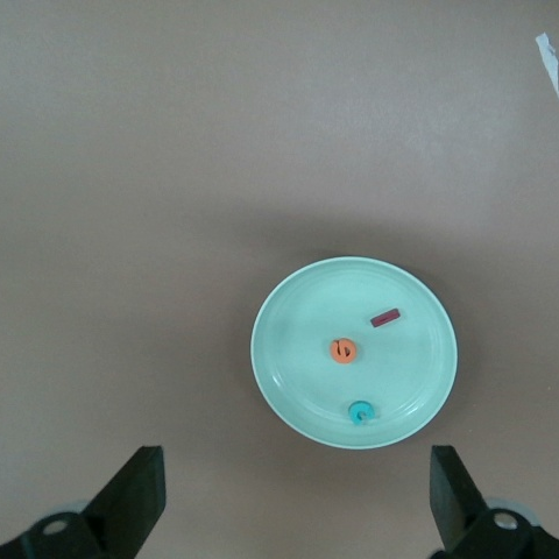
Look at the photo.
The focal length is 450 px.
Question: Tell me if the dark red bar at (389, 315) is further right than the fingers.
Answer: yes

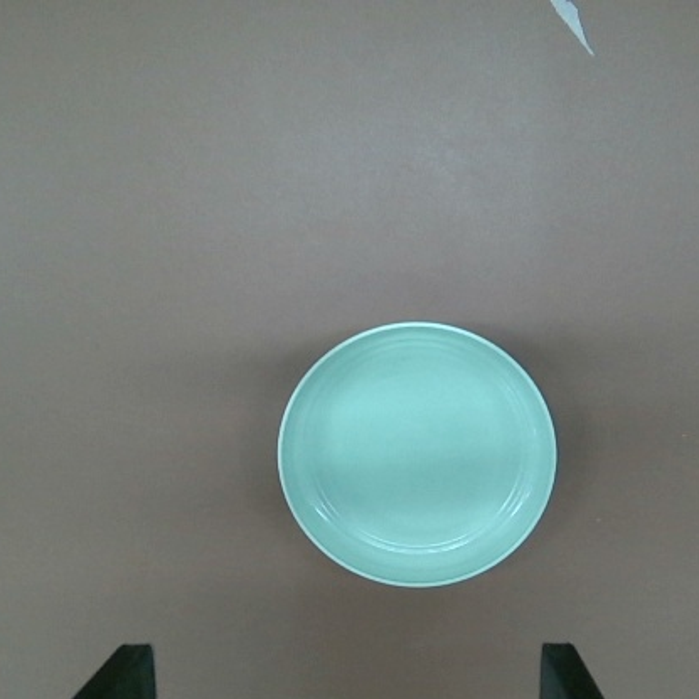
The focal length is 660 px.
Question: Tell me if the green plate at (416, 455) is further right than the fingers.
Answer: yes

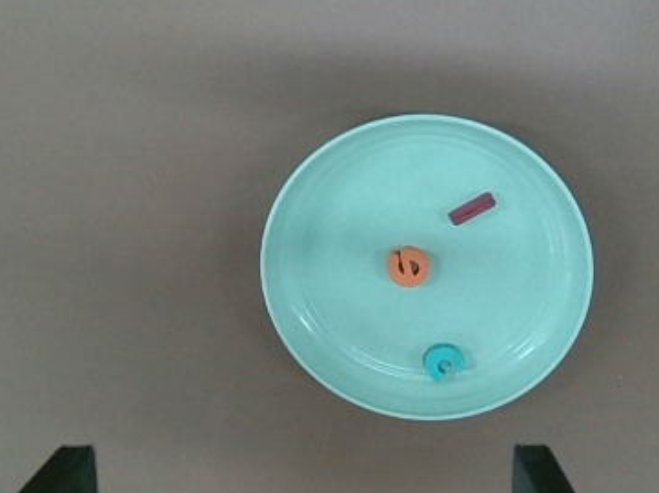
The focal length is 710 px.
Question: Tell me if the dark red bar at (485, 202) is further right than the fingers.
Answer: yes

